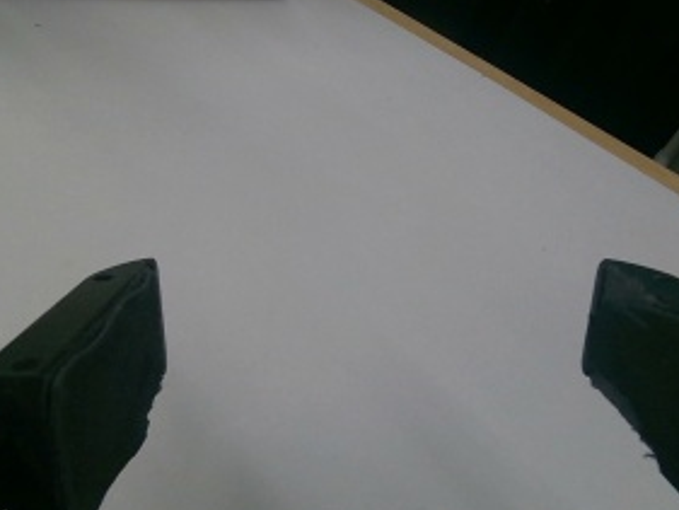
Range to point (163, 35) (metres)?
I'd estimate 0.319 metres.

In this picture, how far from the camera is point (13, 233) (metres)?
0.175 metres, roughly.

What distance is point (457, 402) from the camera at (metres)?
It's 0.177 metres away.

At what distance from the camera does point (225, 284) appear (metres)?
0.186 metres, roughly.

